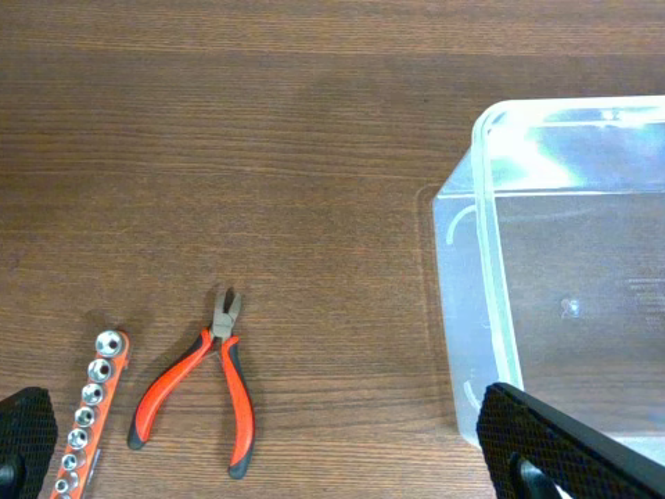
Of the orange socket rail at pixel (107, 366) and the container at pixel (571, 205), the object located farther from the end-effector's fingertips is the container.
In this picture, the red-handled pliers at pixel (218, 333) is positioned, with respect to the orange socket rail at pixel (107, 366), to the right.
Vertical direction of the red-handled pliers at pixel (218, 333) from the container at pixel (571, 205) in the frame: down
